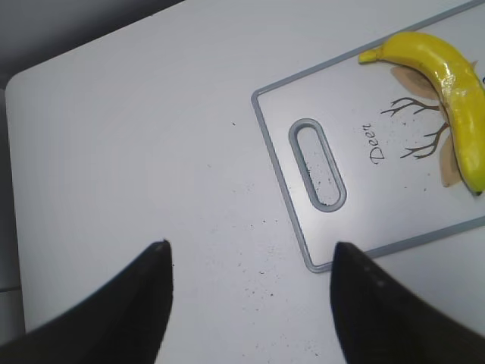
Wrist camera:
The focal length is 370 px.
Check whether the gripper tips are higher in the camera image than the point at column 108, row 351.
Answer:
Yes.
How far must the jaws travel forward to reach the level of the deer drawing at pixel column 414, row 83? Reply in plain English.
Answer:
Approximately 0.319 meters.
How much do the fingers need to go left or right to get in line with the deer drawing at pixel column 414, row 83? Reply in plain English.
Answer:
About 0.183 meters right, I think.
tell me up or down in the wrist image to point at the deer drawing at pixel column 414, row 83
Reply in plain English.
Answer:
It has to go up to point at the deer drawing at pixel column 414, row 83.
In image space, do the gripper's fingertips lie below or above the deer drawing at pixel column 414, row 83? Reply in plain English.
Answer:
The gripper's fingertips appear below the deer drawing at pixel column 414, row 83 in the photo.
